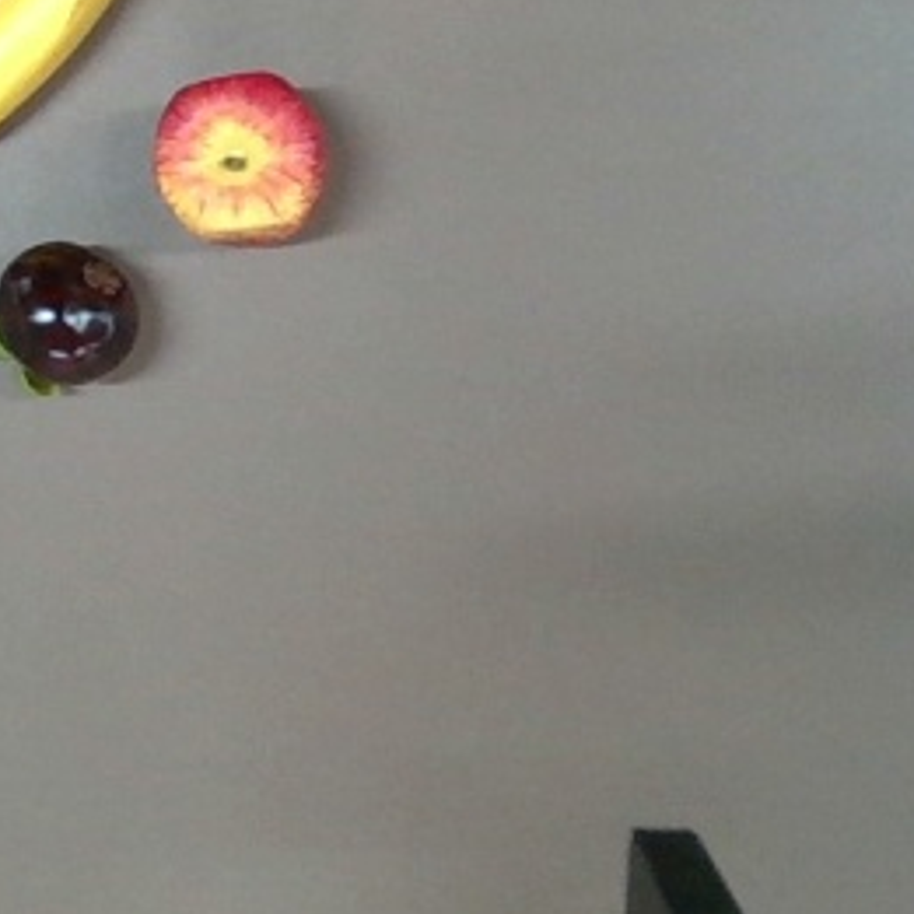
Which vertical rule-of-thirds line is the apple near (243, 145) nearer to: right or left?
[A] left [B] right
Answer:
[A]
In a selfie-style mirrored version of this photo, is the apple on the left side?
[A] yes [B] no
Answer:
[B]
